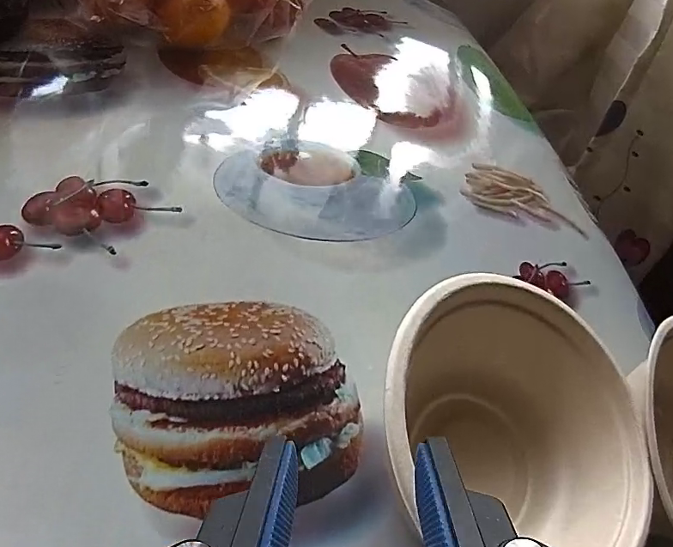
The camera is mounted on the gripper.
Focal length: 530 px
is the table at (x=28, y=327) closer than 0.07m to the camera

No.

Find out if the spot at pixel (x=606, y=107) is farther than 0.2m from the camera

Yes.

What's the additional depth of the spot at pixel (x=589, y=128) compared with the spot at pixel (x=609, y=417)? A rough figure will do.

0.30m.

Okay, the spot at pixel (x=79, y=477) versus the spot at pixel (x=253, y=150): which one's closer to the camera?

The spot at pixel (x=79, y=477).

